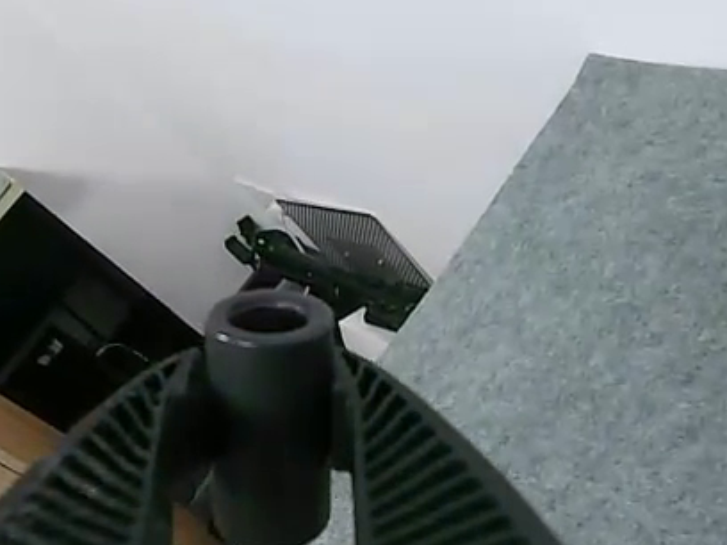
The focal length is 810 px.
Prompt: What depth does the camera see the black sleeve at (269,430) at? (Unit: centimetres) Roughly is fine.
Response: Maybe 13 centimetres.

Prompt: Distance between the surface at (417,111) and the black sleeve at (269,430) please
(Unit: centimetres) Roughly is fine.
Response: 66 centimetres or so.

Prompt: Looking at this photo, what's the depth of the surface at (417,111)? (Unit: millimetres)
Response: Somewhere near 754 millimetres.

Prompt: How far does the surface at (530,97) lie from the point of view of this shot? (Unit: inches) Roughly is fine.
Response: Roughly 25 inches from the viewpoint.

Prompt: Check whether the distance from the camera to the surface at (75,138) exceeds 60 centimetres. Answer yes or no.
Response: yes

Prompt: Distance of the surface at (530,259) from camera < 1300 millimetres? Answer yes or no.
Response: yes

